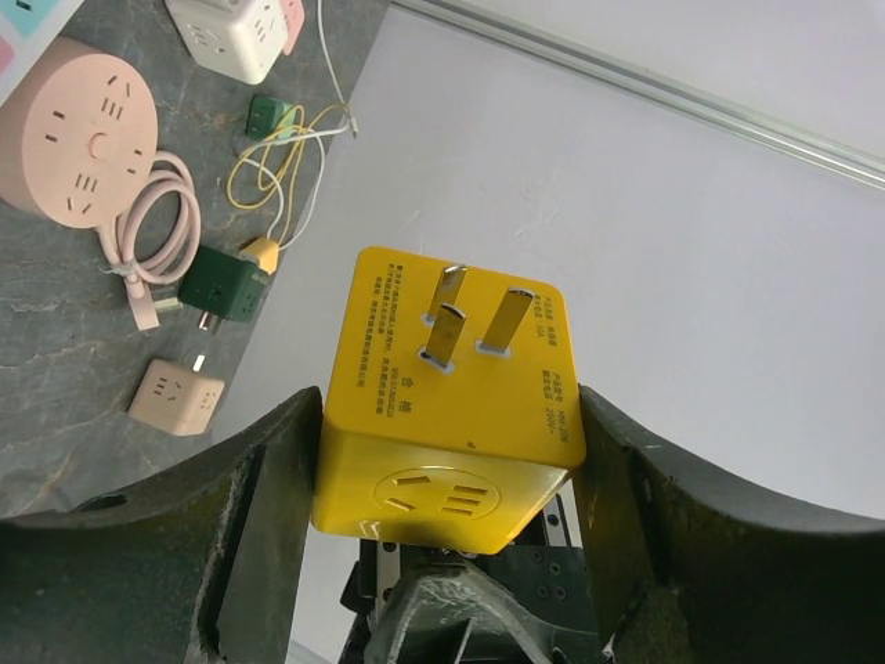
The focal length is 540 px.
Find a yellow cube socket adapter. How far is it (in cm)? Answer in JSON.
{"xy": [452, 435], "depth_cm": 11.4}
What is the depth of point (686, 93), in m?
0.770
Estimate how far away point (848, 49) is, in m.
0.728
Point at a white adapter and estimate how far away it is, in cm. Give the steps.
Pixel: (235, 38)
Opposite edges: (185, 42), (285, 42)
Span in pixels = 285 - 185 = 100 px
Actual span ≈ 6.9 cm
Depth = focal length * actual span / span in pixels = 540 * 6.9 / 100 = 37.3 cm
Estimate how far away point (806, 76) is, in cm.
74.3
